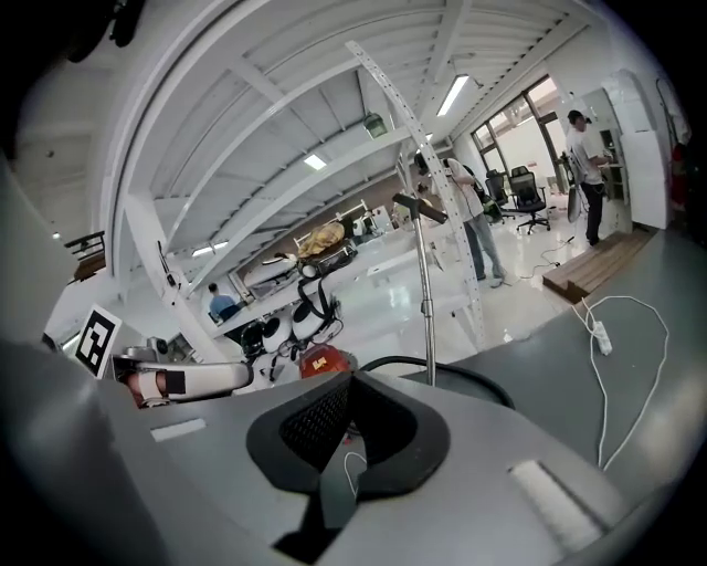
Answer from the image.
The depth of the spot at x=388, y=306 is 104 centimeters.
The scene depth at the spot at x=339, y=322 is 108 centimeters.
The spot at x=369, y=276 and the spot at x=446, y=291 sit about 75 centimeters from each other.
Relative to the camera, the spot at x=369, y=276 is deeper than the spot at x=407, y=347 by 23 centimeters.
The distance separating the spot at x=388, y=306 and the spot at x=407, y=347 is roughly 47 centimeters.
